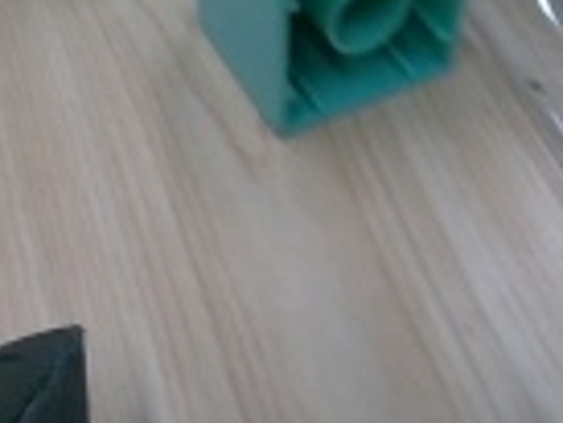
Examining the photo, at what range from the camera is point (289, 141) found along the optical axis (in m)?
0.137

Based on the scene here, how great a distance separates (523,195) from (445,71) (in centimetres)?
2.6

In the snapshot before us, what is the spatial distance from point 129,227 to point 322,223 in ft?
0.090

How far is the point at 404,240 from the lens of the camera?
12.6 cm

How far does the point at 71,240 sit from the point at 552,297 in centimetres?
6.7

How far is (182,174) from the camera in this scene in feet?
0.438

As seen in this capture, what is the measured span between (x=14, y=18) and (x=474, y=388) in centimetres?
9.7

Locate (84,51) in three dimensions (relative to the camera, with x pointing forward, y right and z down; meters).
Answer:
(0.149, -0.032, -0.026)

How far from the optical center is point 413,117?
141mm

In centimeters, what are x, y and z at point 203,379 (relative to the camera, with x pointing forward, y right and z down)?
(11.3, -1.0, 2.2)

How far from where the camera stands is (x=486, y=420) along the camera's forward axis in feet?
0.358

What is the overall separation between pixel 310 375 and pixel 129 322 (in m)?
0.025

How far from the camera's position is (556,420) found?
0.109 m

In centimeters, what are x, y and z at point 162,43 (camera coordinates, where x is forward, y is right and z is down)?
(15.0, -2.0, -2.7)

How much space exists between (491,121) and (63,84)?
0.220 feet

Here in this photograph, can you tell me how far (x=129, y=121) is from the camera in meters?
0.140

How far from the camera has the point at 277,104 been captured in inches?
5.20

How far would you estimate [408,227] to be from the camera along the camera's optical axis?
127 mm
